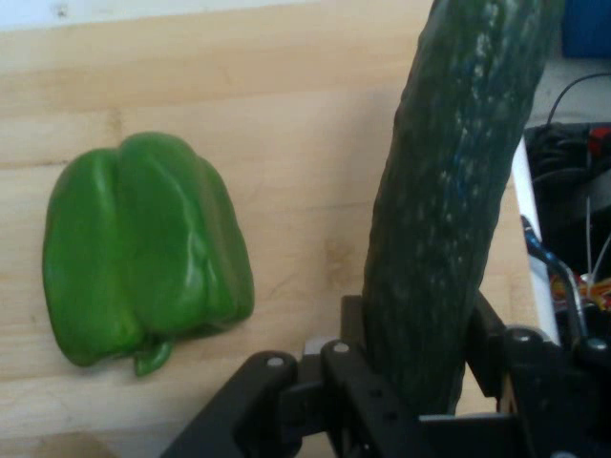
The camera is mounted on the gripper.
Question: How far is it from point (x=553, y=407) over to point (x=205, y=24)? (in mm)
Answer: About 242 millimetres.

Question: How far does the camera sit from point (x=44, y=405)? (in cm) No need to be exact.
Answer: About 25 centimetres.

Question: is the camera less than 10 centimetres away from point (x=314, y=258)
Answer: No.

